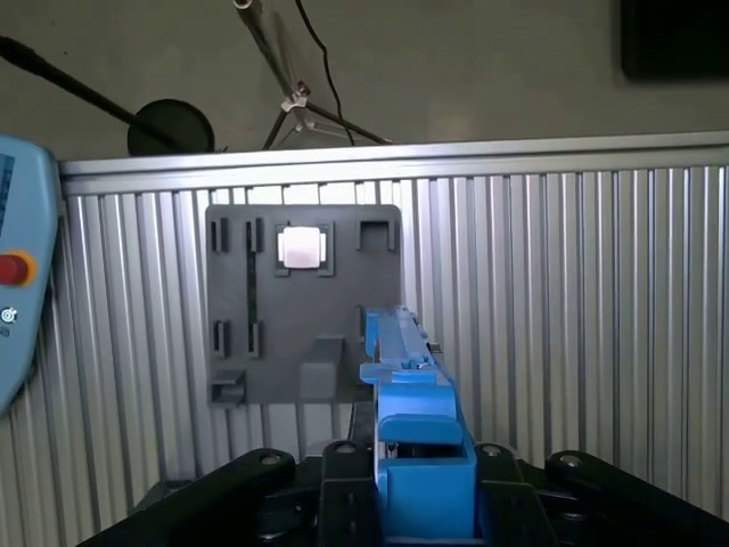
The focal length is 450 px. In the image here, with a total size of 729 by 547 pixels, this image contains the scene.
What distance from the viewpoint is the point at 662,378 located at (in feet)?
1.653

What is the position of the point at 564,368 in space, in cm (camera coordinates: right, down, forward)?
(22.3, 9.9, 50.0)

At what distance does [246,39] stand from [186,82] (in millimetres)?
207

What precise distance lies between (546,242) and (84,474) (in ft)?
1.870

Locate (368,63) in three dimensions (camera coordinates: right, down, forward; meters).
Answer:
(0.012, -0.610, 1.265)

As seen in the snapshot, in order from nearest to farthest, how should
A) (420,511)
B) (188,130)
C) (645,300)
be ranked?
(420,511), (645,300), (188,130)

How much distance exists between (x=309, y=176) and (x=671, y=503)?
44.0 cm

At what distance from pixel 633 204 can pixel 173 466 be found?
58.5cm

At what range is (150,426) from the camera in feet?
1.605

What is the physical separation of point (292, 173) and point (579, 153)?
0.314m

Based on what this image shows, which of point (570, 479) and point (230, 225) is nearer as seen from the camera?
point (570, 479)

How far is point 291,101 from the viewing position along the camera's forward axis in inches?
36.45

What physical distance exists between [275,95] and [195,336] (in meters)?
0.962

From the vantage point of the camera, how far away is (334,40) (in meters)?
1.262

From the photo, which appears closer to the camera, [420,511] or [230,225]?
[420,511]

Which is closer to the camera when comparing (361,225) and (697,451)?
(361,225)

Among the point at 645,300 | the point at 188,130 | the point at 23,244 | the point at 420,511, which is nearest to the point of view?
the point at 420,511

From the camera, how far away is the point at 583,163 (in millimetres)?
490

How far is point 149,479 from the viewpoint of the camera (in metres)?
0.494

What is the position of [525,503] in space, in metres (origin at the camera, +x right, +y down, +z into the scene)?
(0.032, 0.044, 0.088)

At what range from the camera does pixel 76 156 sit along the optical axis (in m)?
1.251

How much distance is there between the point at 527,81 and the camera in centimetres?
127.7

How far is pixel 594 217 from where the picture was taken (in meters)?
0.493
